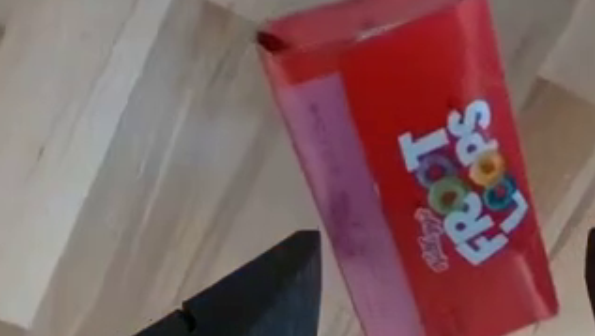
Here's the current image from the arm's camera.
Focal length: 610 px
Seen from the camera, point (368,49) lies at a depth of 9.8 cm.
From where the picture was taken, point (278,288) is about 8.3 cm away.
By my estimate, point (411,231) is 10.7 cm from the camera.
The depth of point (389,318) is 11.4 cm.
The image puts point (27,184) at a depth of 24.0 cm.
